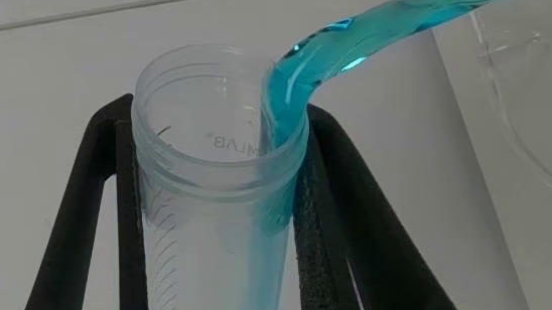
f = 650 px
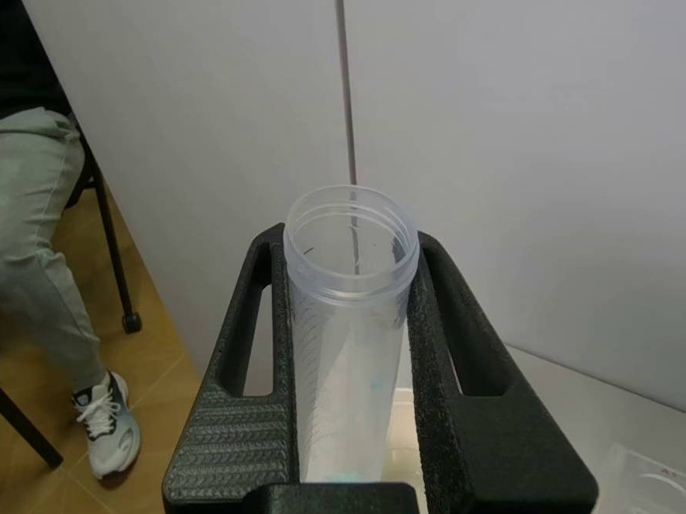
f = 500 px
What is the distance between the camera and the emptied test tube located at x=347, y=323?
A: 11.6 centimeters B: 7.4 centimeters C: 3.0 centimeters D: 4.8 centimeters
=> A: 11.6 centimeters
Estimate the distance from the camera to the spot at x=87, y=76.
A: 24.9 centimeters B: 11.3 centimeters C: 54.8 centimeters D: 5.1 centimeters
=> C: 54.8 centimeters
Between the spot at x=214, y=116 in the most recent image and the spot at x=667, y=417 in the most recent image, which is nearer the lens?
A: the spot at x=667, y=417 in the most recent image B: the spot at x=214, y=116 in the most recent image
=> A: the spot at x=667, y=417 in the most recent image
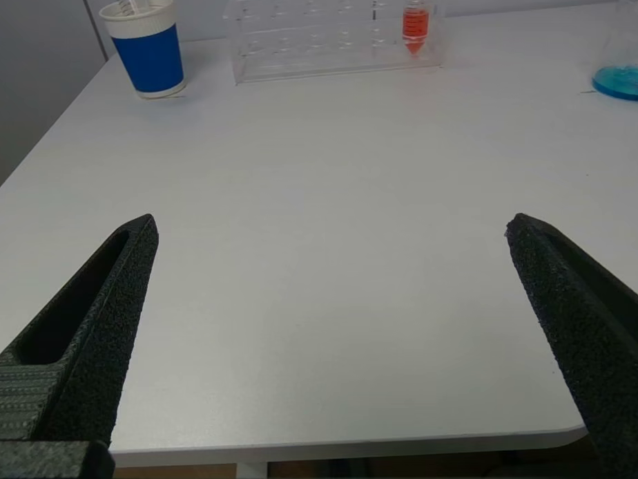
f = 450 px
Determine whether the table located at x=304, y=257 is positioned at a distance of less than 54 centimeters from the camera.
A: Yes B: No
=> A: Yes
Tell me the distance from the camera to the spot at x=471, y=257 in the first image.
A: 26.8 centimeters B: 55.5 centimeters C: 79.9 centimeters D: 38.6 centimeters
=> D: 38.6 centimeters
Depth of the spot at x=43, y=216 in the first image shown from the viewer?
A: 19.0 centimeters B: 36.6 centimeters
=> B: 36.6 centimeters
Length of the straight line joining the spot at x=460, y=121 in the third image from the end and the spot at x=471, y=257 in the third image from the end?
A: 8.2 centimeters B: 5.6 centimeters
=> A: 8.2 centimeters
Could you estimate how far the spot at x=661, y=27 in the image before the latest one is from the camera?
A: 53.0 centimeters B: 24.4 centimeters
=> B: 24.4 centimeters
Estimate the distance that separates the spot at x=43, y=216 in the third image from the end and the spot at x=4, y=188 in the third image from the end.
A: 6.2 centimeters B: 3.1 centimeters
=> B: 3.1 centimeters
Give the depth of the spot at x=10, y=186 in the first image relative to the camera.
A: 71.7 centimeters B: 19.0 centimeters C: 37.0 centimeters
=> C: 37.0 centimeters
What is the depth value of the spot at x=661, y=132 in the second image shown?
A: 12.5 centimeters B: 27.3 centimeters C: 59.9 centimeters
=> B: 27.3 centimeters
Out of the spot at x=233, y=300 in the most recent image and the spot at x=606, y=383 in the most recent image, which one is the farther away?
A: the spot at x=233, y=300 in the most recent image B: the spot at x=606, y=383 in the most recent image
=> A: the spot at x=233, y=300 in the most recent image
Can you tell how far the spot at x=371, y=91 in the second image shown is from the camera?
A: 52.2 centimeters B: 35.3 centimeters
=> B: 35.3 centimeters
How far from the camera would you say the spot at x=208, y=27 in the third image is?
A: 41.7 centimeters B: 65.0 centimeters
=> B: 65.0 centimeters
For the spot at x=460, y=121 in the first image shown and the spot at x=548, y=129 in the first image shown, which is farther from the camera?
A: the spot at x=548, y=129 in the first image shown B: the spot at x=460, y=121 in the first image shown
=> B: the spot at x=460, y=121 in the first image shown
